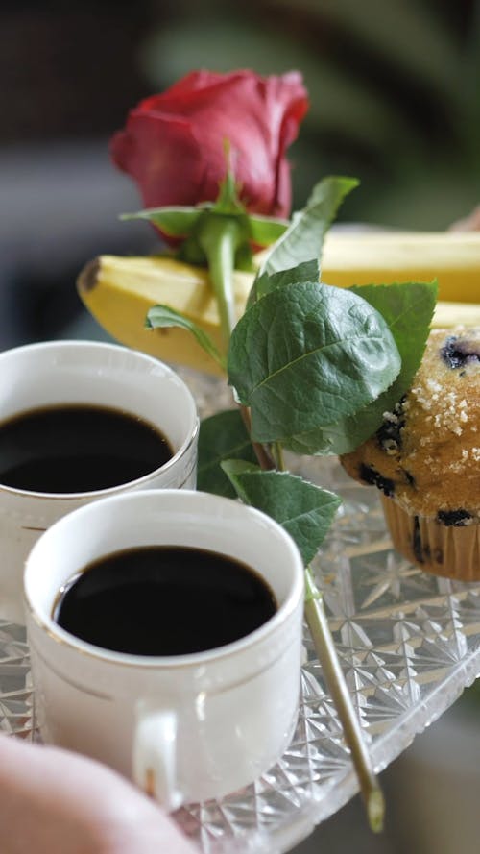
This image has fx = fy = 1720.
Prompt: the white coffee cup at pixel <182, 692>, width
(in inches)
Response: 2.6 inches

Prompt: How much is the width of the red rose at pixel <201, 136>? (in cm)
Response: 6.5 centimetres

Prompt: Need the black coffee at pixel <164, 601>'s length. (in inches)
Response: 2.2 inches

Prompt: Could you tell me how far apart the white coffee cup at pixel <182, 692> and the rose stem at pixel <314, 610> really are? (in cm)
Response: 6.6 centimetres

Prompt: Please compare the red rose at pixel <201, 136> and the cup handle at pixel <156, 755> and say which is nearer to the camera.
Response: the cup handle

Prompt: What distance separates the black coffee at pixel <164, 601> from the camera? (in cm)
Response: 43.3 centimetres

